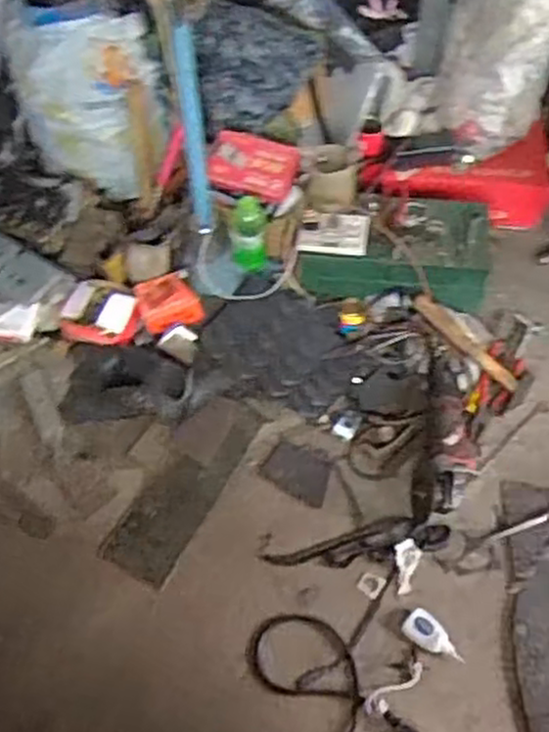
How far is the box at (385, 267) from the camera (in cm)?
142.0
